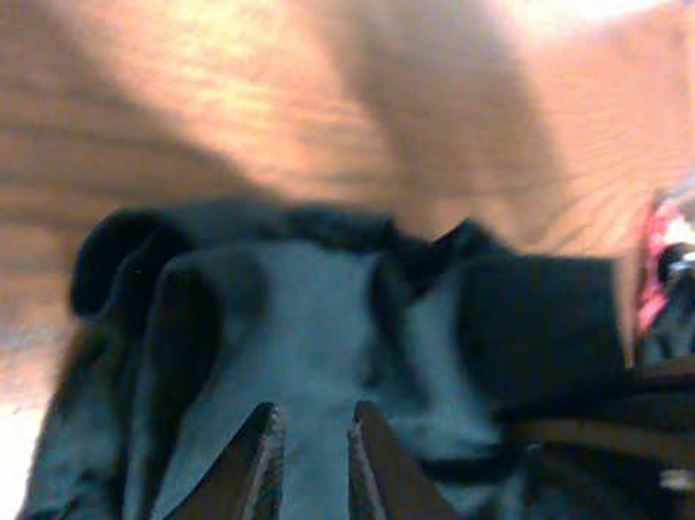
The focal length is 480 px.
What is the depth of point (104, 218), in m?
0.15
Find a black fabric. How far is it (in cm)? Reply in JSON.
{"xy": [254, 302], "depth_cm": 17.4}
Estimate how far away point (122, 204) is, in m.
0.16
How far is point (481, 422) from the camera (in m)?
0.18
